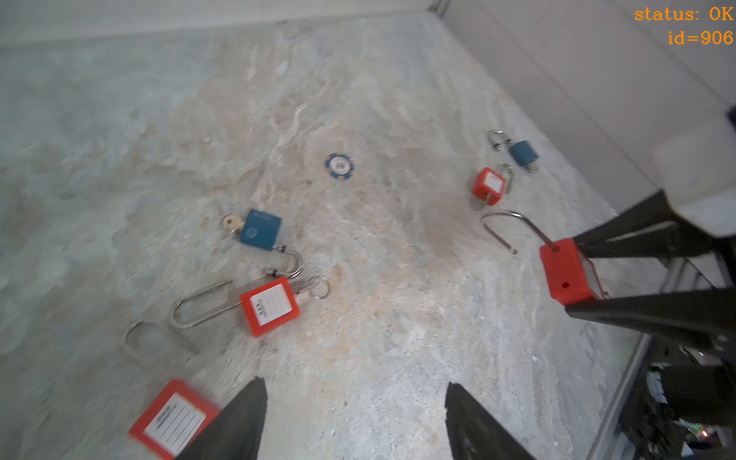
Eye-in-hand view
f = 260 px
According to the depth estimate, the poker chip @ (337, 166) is 348 millimetres from the camera.
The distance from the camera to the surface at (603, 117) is 513 millimetres.
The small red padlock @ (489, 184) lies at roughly 393 millimetres from the camera.
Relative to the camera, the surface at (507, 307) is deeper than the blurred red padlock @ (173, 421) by 151 millimetres.
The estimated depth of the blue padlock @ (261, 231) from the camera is 271 millimetres.
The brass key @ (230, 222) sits 276 millimetres from the camera.
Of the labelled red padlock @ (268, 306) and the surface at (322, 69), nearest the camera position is the labelled red padlock @ (268, 306).
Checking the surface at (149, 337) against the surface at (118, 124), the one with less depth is the surface at (149, 337).
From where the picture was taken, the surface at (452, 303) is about 320 millimetres away.
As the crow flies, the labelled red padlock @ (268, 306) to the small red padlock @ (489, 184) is 353 millimetres.
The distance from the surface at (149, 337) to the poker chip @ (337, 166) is 263 millimetres.
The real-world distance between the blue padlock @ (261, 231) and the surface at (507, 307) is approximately 323 millimetres.
